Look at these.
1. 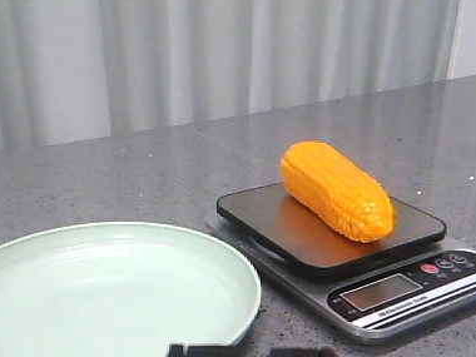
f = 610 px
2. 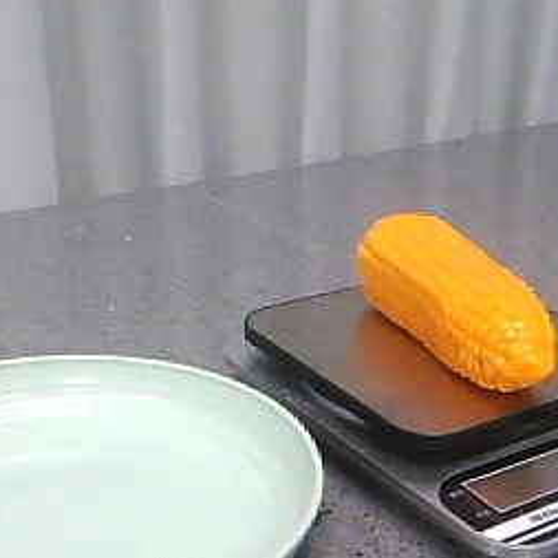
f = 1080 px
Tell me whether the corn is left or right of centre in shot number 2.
right
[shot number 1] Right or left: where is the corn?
right
